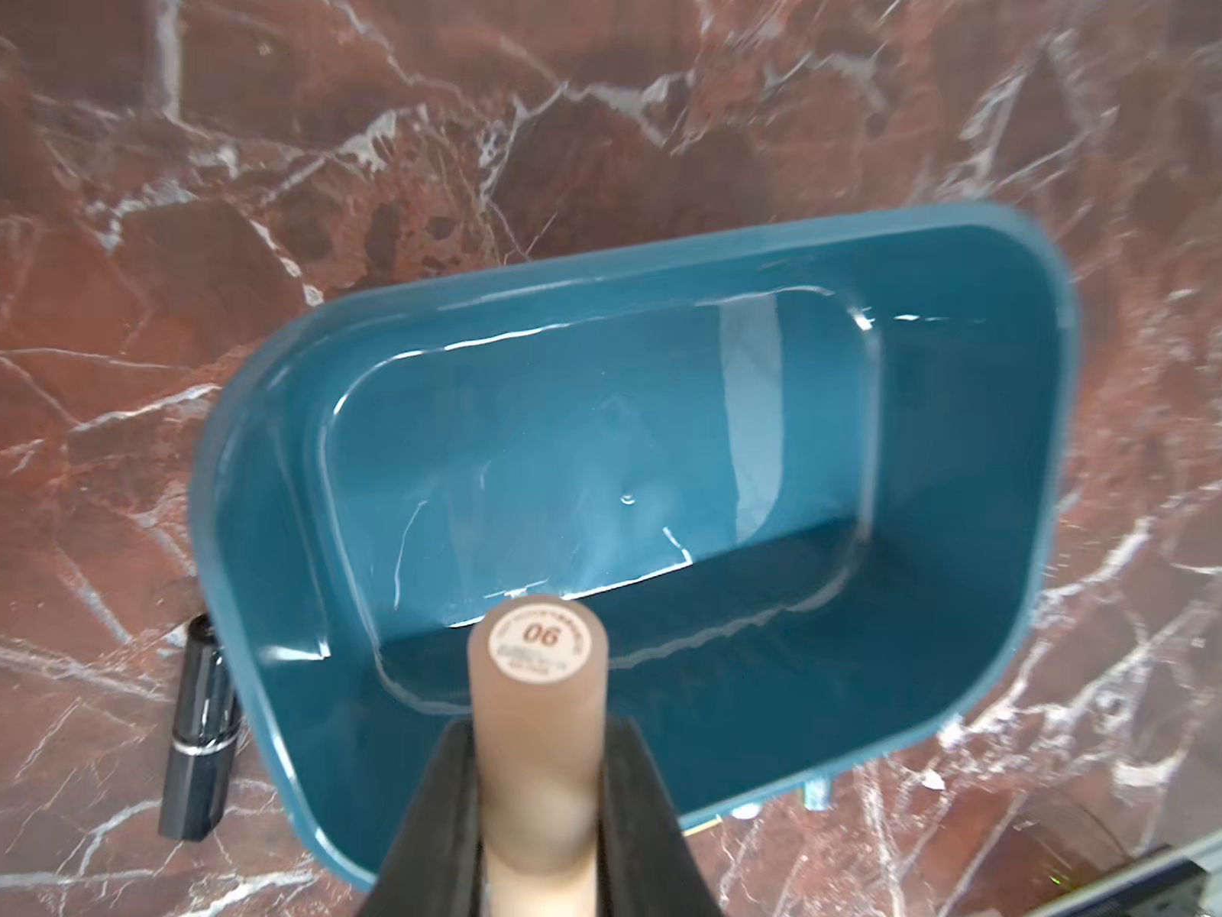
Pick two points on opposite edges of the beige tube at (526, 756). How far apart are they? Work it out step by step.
Actual size ≈ 1.9 cm
Endpoints: (476, 756), (602, 756)
Size in pixels = 602 − 476 = 126 px
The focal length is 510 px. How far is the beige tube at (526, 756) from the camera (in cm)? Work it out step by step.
Depth = focal length × actual size / size in pixels = 510 × 1.9 / 126 = 7.7 cm
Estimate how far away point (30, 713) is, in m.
0.18
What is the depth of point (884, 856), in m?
0.30
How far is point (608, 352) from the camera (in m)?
0.19
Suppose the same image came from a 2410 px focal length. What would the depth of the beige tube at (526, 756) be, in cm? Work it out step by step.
Depth = focal length × actual size / size in pixels = 2410 × 1.9 / 126 = 36.3 cm
